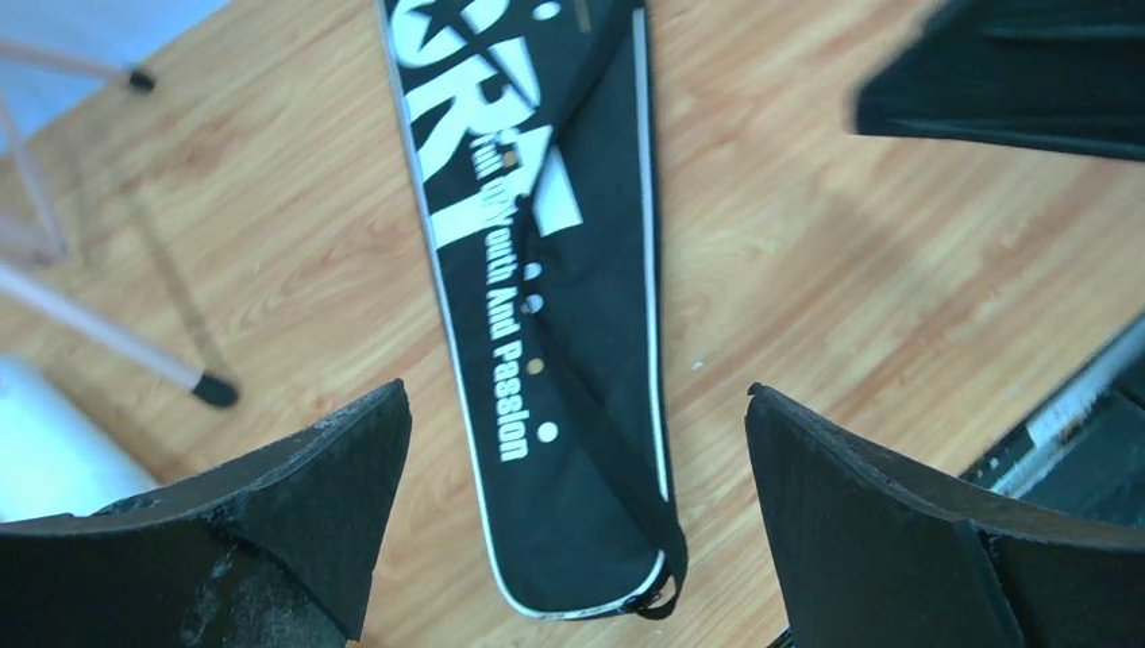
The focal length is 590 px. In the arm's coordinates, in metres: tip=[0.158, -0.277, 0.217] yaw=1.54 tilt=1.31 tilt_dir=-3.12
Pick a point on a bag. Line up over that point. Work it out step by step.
Bag: at (519, 74)
Where the gripper would land: (632, 491)
Error right in the image ≈ -0.073 m
Error up in the image ≈ 0.292 m
Image right, in the arm's axes = (cos(yaw), sin(yaw)) = (cos(1.54), sin(1.54)) = (0.031, 1.000)
Image up, in the arm's axes = (-sin(yaw), cos(yaw)) = (-1.000, 0.031)
Move = error right × image right + error up × image up = -0.073 × (0.031, 1.000) + 0.292 × (-1.000, 0.031) = (-0.294, -0.064) m
New position = tip + move = (0.158, -0.277) + (-0.294, -0.064) = (-0.136, -0.341) m
Length of the move = √((-0.294)² + (-0.064)²) = 0.301 m
Lined up already (within 0.02 m)? 0.301 ≥ 0.02, so no
